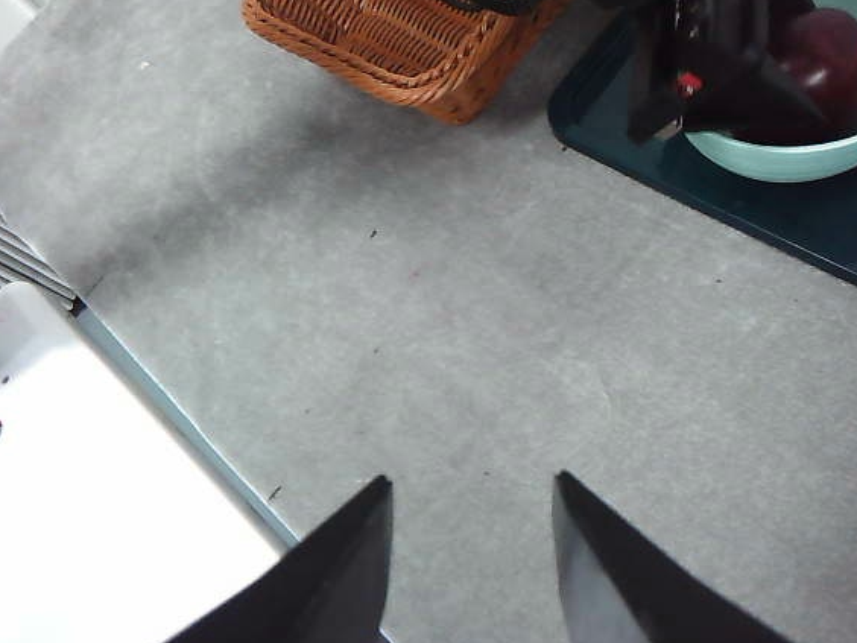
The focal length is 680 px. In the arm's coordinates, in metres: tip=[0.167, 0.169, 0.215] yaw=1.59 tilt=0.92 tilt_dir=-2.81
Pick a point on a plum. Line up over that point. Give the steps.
Plum: at (830, 53)
Going straight down, the gripper lands at: (641, 610)
Offset right in the image: about 0.110 m
Offset up in the image: about 0.203 m
Image right, in the arm's axes = (cos(yaw), sin(yaw)) = (cos(1.59), sin(1.59)) = (-0.019, 1.000)
Image up, in the arm's axes = (-sin(yaw), cos(yaw)) = (-1.000, -0.019)
Move = offset right * image right + offset up * image up = 0.110 * (-0.019, 1.000) + 0.203 * (-1.000, -0.019) = (-0.205, 0.106) m
Goal = tip + move = (0.167, 0.169) + (-0.205, 0.106) = (-0.038, 0.275) m
Length of the move = sqrt((-0.205)^2 + 0.106^2) = 0.231 m
Lined up before the move (within 0.02 m)? 0.231 >= 0.02, so no
